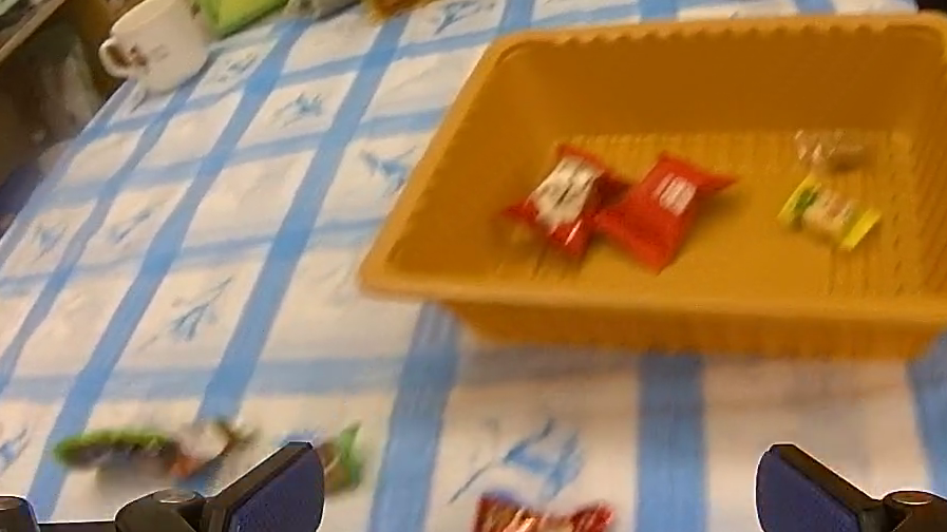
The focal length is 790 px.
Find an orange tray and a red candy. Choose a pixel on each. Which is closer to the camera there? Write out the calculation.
Orange tray: at (721, 95), depth ~ 44.2 cm
Red candy: at (650, 219), depth ~ 39.8 cm
Compare the depths: 39.8 < 44.2
Answer: red candy
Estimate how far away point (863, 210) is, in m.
0.38
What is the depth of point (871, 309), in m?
0.27
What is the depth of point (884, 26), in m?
0.39
